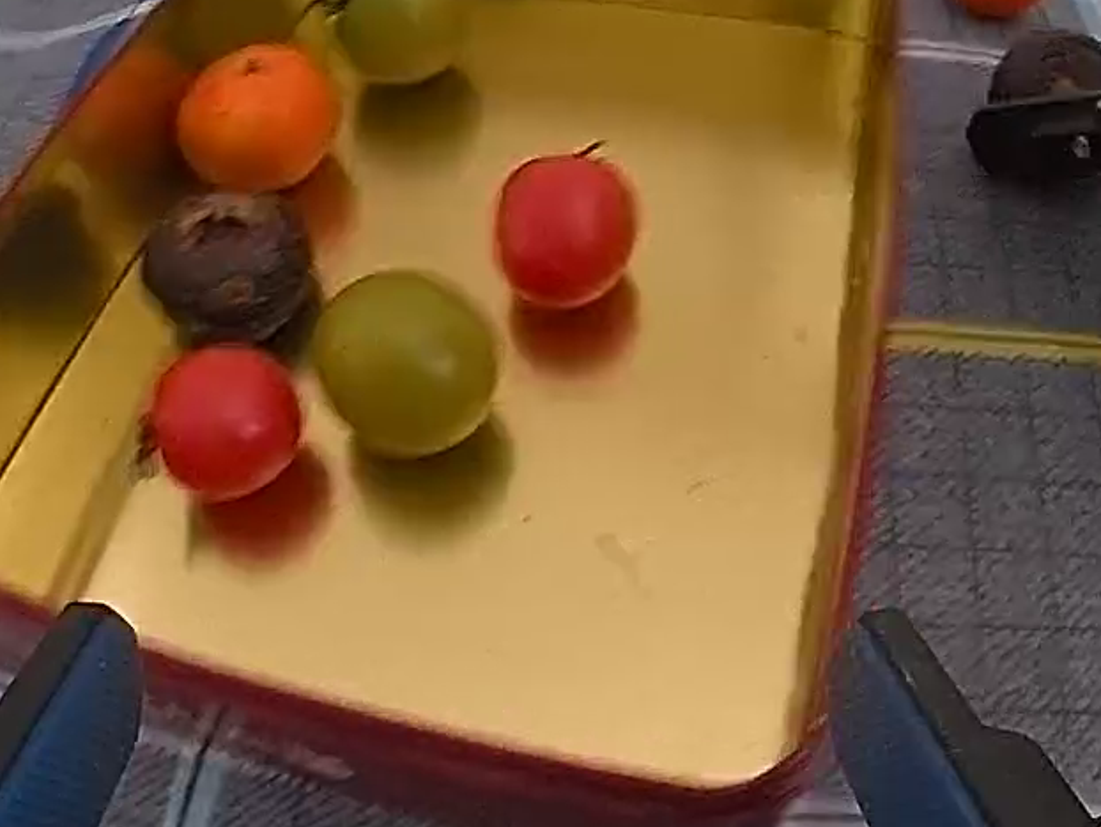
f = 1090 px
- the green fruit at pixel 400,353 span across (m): 0.033
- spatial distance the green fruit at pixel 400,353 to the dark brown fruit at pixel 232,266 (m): 0.054
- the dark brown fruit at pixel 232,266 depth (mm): 233
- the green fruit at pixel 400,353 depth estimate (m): 0.201
